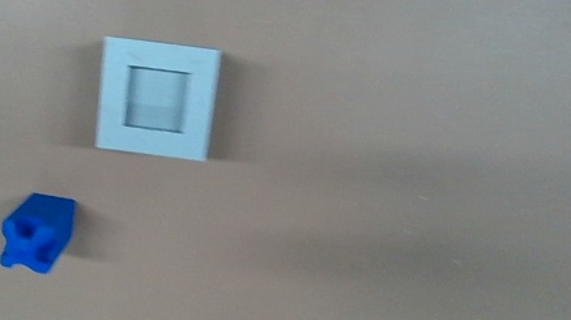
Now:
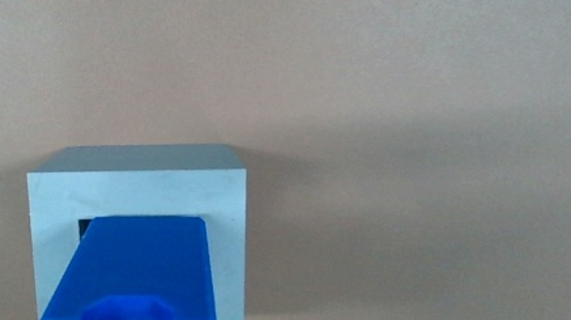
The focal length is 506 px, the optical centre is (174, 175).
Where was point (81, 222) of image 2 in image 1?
[129, 67]
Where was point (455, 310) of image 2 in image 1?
[343, 174]
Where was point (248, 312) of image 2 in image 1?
[216, 156]
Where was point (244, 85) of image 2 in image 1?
[232, 13]
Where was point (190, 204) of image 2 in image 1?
[188, 65]
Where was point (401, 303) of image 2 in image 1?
[311, 164]
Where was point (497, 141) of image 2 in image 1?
[381, 70]
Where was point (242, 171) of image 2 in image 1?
[217, 50]
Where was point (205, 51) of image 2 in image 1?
out of view
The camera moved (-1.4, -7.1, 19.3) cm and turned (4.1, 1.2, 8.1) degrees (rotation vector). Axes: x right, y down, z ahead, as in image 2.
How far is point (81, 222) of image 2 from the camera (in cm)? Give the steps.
Match in image 1: (129, 67)
Lens distortion: small
Corrected for the turn = (129, 67) rotated by (-4.1, -1.2, -8.1) degrees = (107, 112)
Parallax in y = 112 - 222 = -110 px
Pixels from centre = 112 - 175 = -63 px
Depth = (focal length * move down - pixels from centre * move ahead) / parallax = (506 * (-7.1) - (-63) * 19.3) / (-110) = (-3592.6 - (-1215.9)) / (-110) = -2376.7 / (-110) = 21.6 cm
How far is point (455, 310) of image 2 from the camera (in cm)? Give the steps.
Match in image 1: (343, 174)
Lens distortion: small
Corrected for the turn = (343, 174) rotated by (-4.1, -1.2, -8.1) degrees = (332, 187)
Parallax in x = 332 - 455 = -123 px
Pixels from centre = 332 - 174 = 158 px
Depth = (focal length * move right - pixels from centre * move ahead) / parallax = (506 * (-1.4) - 158 * 19.3) / (-123) = (-708.4 - 3049.4) / (-123) = -3757.8 / (-123) = 30.6 cm
